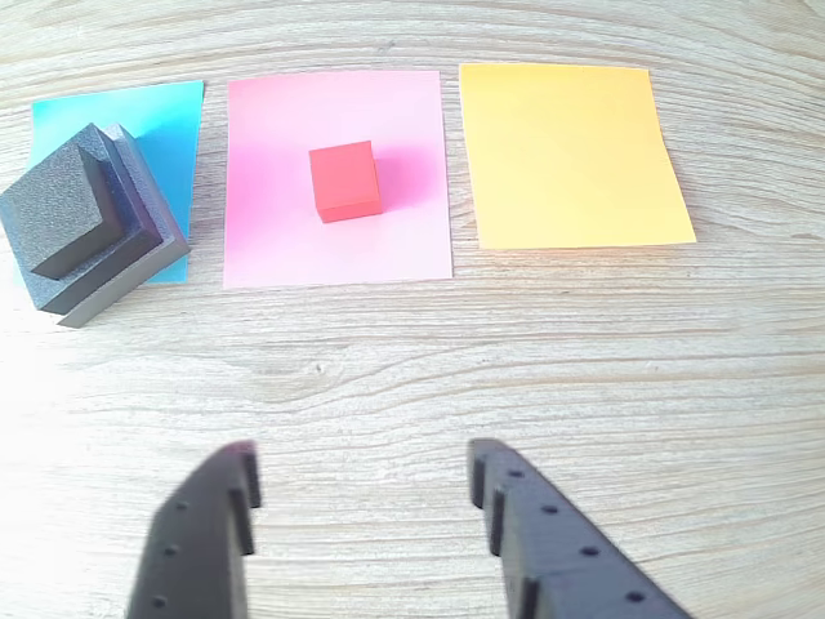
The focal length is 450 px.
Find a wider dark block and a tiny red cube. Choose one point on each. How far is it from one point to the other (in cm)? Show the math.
Wider dark block: at (58, 205), depth: about 28.7 cm
Tiny red cube: at (344, 179), depth: about 32.0 cm
Offset in the image plane: about 18.1 cm
Depth offset = 32.0 - 28.7 = 3.3 cm
Distance = sqrt(offset in the image plane^2 + depth offset^2) = sqrt(18.1^2 + 3.3^2) = 18.4 cm
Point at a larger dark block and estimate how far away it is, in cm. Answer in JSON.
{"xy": [53, 295], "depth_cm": 29.1}
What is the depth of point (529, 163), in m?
0.35
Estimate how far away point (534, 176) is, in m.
0.34
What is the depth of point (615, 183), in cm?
34.3
